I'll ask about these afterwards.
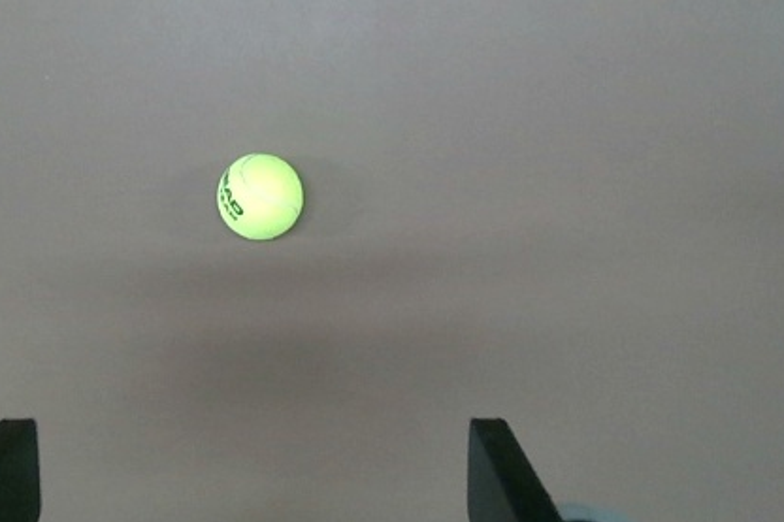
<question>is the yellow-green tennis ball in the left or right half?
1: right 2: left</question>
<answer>2</answer>
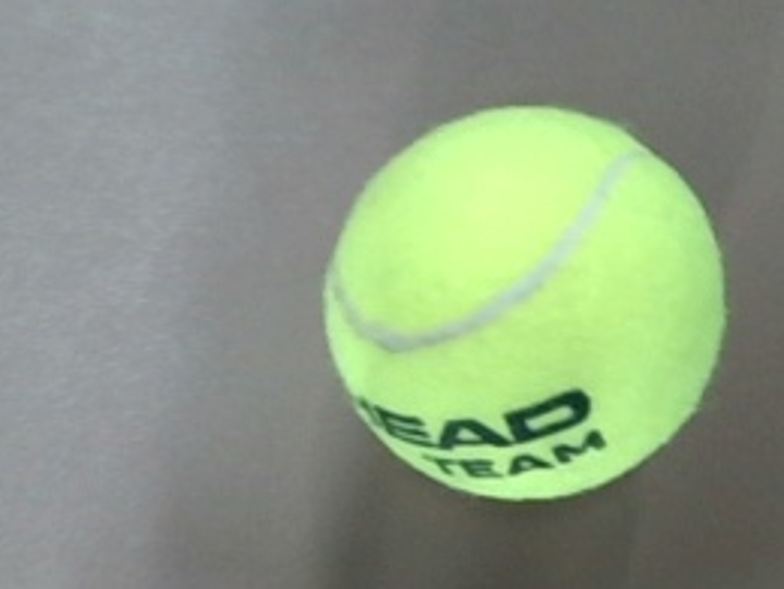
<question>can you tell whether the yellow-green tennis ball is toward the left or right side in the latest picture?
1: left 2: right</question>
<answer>2</answer>
